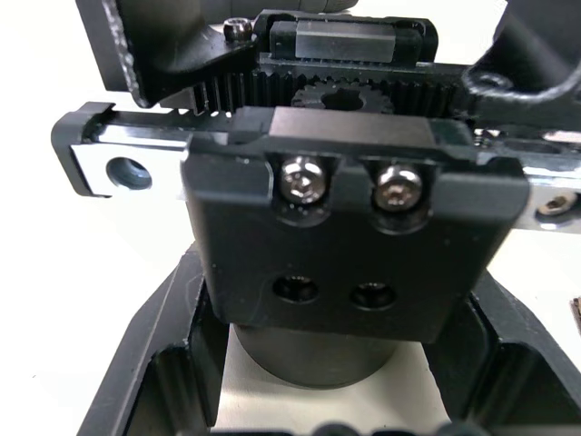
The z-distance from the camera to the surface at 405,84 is 62 millimetres.
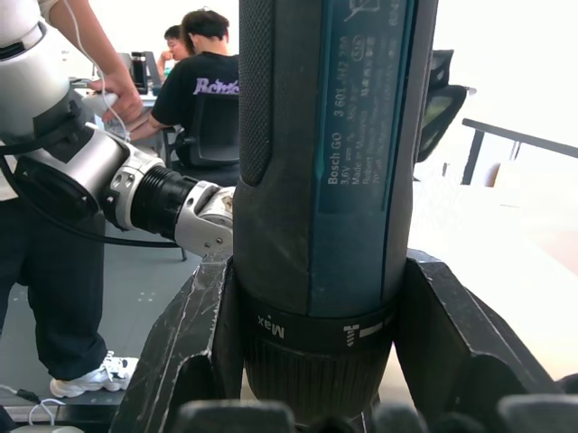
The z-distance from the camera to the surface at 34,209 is 264 millimetres.
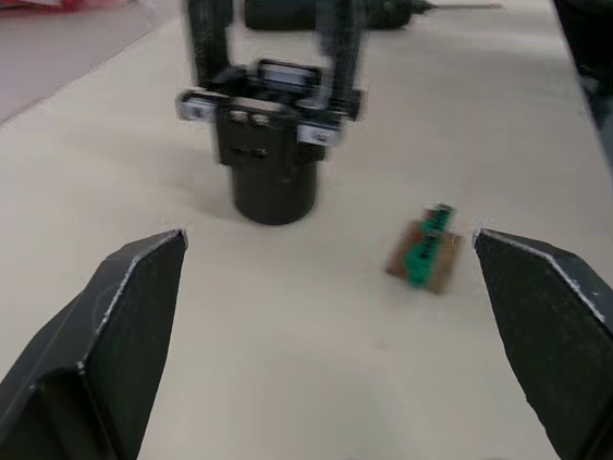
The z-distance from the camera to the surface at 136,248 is 81 millimetres.
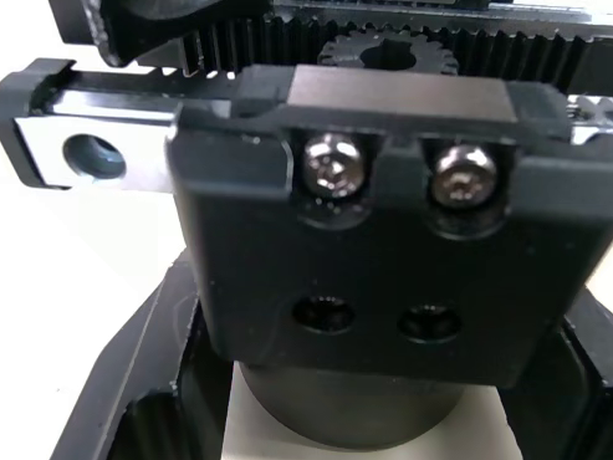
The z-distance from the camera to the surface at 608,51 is 66 millimetres.
